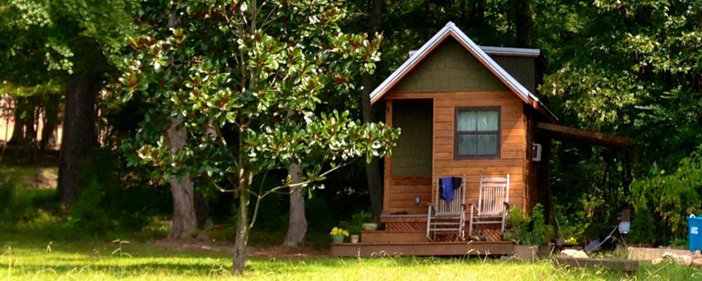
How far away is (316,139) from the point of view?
14453 mm

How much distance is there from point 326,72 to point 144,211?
14958mm

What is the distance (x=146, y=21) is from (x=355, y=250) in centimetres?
732

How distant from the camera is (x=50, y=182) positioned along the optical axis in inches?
1576

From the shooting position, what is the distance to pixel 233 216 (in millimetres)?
27344

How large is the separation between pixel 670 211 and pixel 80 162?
53.8ft

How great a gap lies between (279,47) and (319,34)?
159 centimetres

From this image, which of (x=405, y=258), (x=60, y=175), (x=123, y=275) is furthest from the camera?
(x=60, y=175)

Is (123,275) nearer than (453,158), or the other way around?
(123,275)

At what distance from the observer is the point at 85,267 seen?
47.6 ft

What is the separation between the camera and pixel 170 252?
71.1 feet

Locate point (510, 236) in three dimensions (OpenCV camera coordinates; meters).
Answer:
(3.27, 1.97, 20.50)

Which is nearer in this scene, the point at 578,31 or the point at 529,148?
the point at 529,148

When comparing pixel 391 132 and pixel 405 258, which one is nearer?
pixel 391 132

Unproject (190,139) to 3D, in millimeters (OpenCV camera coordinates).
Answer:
(-2507, -14, 15648)

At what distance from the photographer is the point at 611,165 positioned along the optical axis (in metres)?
27.3

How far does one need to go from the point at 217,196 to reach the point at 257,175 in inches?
114

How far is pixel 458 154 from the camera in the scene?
71.6 feet

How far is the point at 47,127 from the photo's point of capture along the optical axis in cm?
4456

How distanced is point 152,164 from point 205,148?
1.01 meters

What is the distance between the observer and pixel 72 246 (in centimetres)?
2264

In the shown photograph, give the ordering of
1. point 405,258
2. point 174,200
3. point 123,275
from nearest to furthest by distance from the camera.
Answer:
point 123,275 < point 405,258 < point 174,200

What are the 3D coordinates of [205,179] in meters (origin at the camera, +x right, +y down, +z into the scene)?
(-2.34, 0.62, 16.08)
